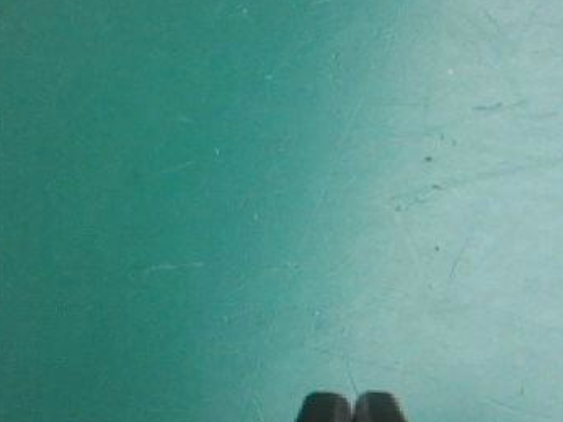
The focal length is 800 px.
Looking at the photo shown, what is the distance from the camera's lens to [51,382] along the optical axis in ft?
0.709

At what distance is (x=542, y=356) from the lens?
19.0 cm

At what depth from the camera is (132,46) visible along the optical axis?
0.240m

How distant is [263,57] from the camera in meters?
0.229

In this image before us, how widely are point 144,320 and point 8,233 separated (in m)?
0.048

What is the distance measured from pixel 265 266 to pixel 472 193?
5.7 cm

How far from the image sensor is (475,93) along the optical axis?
8.35 inches

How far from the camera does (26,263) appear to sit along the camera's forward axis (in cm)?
22.8

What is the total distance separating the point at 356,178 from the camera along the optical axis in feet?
0.699

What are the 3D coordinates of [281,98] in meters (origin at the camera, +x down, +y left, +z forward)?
(-0.031, 0.000, 0.224)

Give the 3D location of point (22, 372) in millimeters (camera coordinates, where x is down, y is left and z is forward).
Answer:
(43, 68, 219)

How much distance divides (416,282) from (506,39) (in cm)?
7.0

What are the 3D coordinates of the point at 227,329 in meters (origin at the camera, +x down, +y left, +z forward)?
(0.031, 0.014, 0.209)

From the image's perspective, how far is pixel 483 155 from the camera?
20.7cm

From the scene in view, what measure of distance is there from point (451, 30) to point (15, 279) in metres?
0.137

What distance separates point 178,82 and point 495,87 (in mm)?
88

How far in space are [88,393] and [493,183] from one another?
0.118 meters

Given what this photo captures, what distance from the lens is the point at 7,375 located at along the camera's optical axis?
21.9 cm
